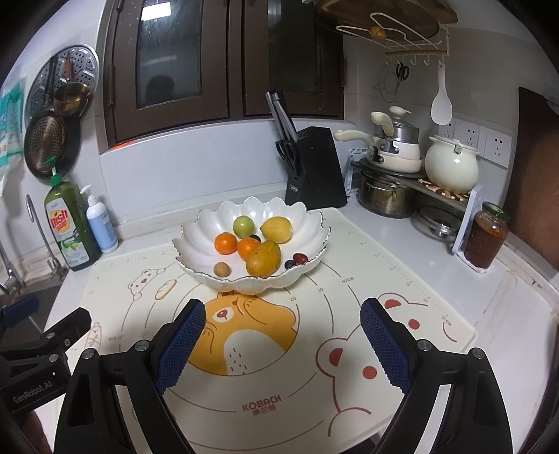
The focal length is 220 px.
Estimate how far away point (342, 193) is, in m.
0.60
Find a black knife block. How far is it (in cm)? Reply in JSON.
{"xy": [314, 167], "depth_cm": 51.6}
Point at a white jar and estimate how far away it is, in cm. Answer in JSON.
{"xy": [450, 163], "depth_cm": 37.5}
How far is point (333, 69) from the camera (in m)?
0.56
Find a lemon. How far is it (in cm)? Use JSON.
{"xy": [275, 229], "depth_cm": 42.3}
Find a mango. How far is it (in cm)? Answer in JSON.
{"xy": [263, 258], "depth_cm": 34.7}
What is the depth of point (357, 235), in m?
0.49
